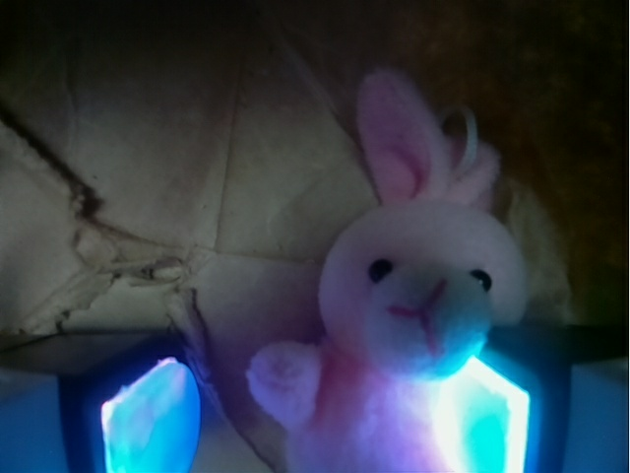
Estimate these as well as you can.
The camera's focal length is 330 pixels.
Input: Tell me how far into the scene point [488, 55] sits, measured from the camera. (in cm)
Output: I'd say 6.1 cm.
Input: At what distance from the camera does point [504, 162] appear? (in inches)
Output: The depth is 2.6 in.
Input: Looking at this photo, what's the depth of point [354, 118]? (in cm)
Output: Approximately 7.1 cm.
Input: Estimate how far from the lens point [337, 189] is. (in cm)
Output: It's about 7.1 cm away.
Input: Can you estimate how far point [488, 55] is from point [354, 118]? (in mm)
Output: Best guess: 29 mm.
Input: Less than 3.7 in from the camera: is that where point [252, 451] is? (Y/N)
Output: Y.
